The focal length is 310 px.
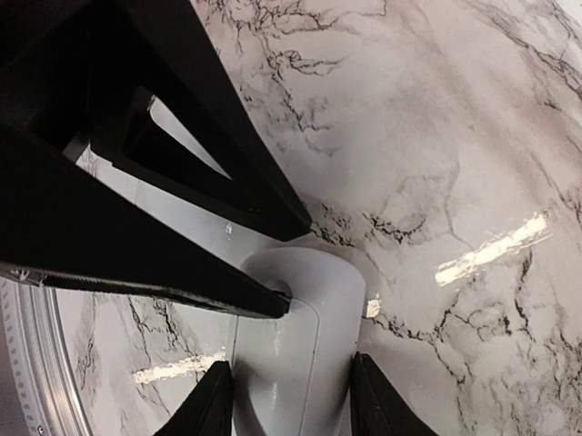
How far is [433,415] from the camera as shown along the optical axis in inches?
3.33

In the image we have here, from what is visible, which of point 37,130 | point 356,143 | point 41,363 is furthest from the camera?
point 41,363

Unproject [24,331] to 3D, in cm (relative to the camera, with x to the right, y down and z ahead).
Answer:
(-22.1, 9.8, 19.0)

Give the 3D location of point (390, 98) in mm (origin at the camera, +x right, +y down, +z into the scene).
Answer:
(42, -46, 112)

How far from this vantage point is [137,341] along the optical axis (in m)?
0.137

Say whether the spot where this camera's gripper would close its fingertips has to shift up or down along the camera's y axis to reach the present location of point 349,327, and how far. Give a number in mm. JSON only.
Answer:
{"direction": "up", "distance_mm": 17}

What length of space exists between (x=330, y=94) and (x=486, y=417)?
0.453 feet

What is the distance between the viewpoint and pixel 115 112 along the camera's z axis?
7.3 centimetres

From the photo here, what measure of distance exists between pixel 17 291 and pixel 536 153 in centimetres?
35.9

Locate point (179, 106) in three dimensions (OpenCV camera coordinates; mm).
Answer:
(-23, -24, 64)

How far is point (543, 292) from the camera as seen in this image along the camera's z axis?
3.09 inches

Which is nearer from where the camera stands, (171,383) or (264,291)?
(264,291)

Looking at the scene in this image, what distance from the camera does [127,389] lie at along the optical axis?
0.135 m

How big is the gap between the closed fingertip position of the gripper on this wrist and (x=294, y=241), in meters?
0.047

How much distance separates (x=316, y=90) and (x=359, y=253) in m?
0.070

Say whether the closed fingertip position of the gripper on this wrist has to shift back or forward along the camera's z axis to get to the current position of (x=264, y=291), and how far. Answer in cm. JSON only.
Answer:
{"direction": "back", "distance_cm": 2.0}

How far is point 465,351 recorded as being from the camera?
8.6cm

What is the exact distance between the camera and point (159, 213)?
0.475ft

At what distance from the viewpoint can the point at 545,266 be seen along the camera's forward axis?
80 mm

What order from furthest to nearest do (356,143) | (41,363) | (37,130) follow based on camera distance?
1. (41,363)
2. (356,143)
3. (37,130)

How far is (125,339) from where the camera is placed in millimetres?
141

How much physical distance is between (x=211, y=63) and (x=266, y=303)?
0.058m

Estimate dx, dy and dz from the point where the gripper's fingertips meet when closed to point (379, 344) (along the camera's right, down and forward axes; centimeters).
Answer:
(3.0, -0.7, 0.4)

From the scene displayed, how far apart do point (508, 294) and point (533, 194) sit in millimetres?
36

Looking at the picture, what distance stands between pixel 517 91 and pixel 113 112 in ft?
0.459

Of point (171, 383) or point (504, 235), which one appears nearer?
point (504, 235)

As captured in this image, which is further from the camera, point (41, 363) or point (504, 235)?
point (41, 363)
